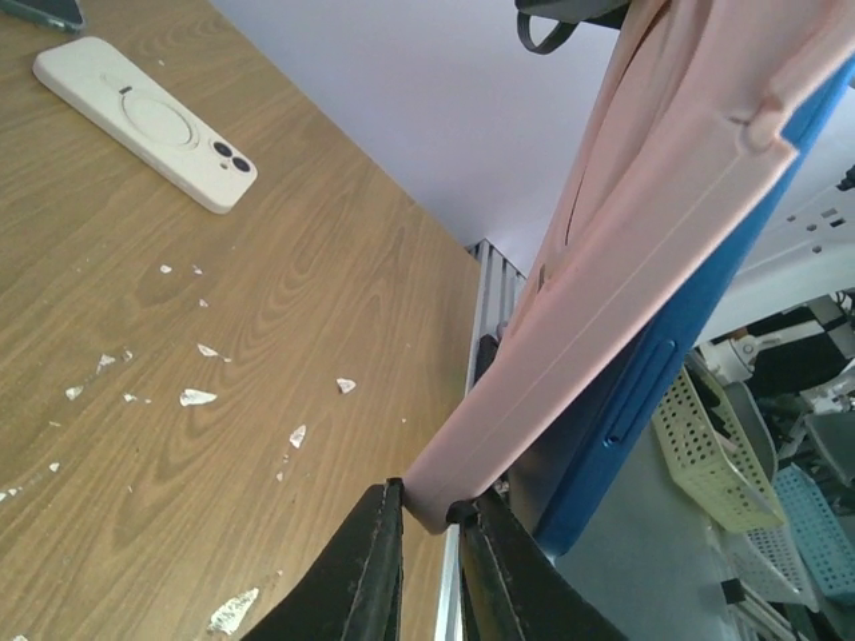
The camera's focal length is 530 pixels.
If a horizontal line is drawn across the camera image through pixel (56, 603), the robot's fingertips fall above it.
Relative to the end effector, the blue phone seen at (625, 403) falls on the right.
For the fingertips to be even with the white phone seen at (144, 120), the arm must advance 13.1 inches.
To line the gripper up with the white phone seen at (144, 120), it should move 8.1 inches left and 1.7 inches up.
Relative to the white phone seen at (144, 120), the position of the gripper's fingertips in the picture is lower.
